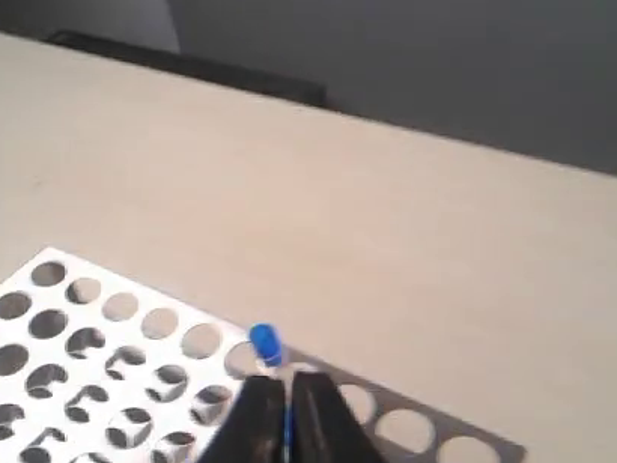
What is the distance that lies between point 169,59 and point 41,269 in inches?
35.06

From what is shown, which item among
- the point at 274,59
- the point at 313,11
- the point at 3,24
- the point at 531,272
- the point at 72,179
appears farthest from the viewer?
the point at 3,24

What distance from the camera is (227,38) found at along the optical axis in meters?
1.129

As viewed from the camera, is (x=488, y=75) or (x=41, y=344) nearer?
(x=41, y=344)

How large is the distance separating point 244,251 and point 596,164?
0.500 m

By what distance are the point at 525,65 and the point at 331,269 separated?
0.447 metres

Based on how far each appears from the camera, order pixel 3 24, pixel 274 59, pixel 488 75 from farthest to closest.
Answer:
1. pixel 3 24
2. pixel 274 59
3. pixel 488 75

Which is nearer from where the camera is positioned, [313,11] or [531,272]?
[531,272]

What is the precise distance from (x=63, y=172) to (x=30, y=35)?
3.281 ft

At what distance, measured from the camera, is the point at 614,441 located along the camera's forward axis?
38.8 cm

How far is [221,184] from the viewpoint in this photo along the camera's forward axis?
602 millimetres

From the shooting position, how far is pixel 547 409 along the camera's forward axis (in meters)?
0.406

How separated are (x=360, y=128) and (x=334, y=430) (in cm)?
56.2

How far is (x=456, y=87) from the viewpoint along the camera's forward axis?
912 mm

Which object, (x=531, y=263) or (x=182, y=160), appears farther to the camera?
(x=182, y=160)

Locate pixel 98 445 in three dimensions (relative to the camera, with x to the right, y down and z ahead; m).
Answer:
(-0.089, 0.091, 0.316)

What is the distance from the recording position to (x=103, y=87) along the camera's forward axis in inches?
29.82

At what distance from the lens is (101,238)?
0.564 m

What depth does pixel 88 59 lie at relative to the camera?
32.13 inches

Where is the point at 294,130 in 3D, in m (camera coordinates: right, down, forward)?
(-0.013, -0.090, 0.655)

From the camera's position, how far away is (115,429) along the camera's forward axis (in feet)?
1.056

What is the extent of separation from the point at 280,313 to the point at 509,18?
0.492m

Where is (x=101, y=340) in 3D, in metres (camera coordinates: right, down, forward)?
(-0.103, 0.054, 0.368)
